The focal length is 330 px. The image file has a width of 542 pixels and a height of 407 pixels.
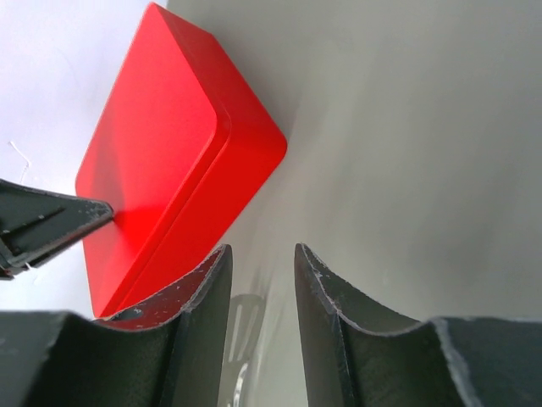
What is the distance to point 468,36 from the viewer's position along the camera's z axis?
165 millimetres

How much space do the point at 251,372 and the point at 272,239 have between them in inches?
4.07

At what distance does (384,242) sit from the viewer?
18.7 centimetres

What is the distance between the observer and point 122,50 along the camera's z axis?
47.8cm

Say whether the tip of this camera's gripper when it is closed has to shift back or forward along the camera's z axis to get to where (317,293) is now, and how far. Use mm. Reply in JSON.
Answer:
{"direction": "back", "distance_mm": 59}

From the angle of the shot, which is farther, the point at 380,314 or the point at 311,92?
the point at 311,92

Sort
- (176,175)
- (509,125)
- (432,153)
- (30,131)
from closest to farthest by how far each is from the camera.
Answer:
(509,125)
(432,153)
(176,175)
(30,131)

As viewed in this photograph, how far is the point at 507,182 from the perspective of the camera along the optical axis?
14.7 centimetres

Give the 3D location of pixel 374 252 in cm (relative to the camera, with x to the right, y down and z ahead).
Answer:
(6.0, 2.6, 19.0)

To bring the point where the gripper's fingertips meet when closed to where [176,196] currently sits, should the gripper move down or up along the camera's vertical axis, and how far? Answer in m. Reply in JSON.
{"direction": "up", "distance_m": 0.027}

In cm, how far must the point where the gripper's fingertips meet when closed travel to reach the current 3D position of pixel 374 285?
7.8

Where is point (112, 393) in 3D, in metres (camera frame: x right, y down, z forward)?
(-0.021, 0.024, 0.042)

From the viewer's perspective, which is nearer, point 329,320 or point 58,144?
point 329,320

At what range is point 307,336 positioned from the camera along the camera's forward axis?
102mm

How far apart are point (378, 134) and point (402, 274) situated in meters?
0.082

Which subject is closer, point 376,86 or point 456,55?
point 456,55

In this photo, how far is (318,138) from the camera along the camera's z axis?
0.229 m

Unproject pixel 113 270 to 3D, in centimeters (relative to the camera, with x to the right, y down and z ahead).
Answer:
(-14.1, 5.8, 29.5)

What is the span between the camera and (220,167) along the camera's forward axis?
226 millimetres

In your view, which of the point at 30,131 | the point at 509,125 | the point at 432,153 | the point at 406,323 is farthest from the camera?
the point at 30,131

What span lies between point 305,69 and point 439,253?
160 mm

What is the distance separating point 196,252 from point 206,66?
6.14 inches

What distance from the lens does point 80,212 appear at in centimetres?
27.5

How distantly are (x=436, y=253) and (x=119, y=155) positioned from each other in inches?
11.05

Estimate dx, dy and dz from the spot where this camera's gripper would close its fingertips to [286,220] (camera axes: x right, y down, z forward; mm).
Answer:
(15, -10, 93)

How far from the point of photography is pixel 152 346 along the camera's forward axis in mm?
47

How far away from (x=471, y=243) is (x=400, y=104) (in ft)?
0.278
